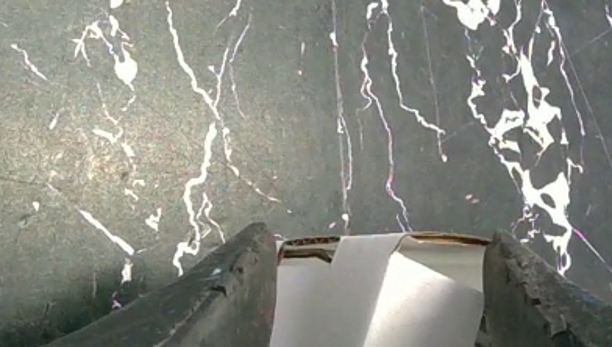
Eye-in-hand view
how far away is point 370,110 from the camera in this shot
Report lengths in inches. 9.0 in
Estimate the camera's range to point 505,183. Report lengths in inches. 10.1 in
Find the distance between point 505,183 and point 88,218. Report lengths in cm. 15.2 cm
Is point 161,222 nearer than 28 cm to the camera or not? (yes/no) Yes
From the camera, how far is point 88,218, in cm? 18.3 cm
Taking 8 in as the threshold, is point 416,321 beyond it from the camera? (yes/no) No
